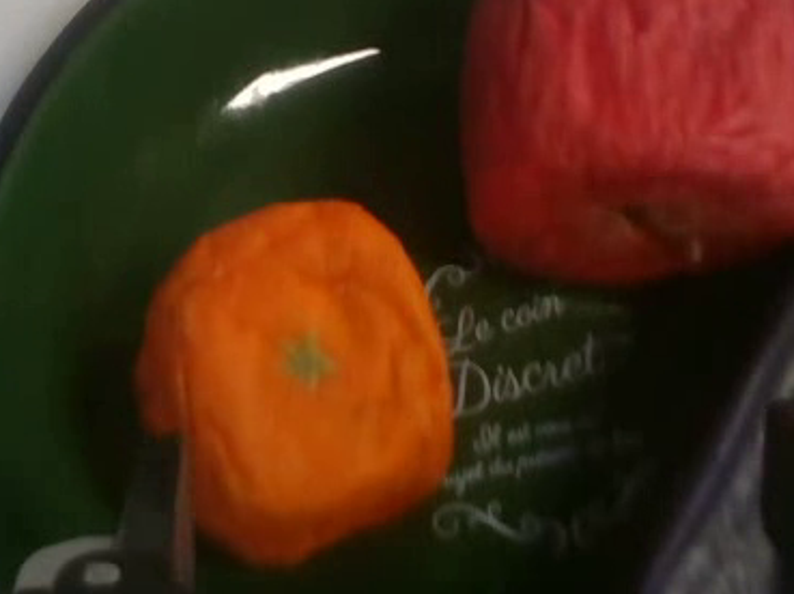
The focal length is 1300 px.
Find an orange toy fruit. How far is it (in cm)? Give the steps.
Location: (295, 354)
Endpoints: (224, 225), (363, 527)
Apparent size = √((363 - 224)² + (527 - 225)²) = 332 px
Actual size ≈ 6.0 cm
Depth = focal length · actual size / apparent size = 1300 · 6.0 / 332 = 23.5 cm
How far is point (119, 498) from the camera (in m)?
0.253
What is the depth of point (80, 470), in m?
0.251
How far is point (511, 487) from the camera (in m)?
0.265
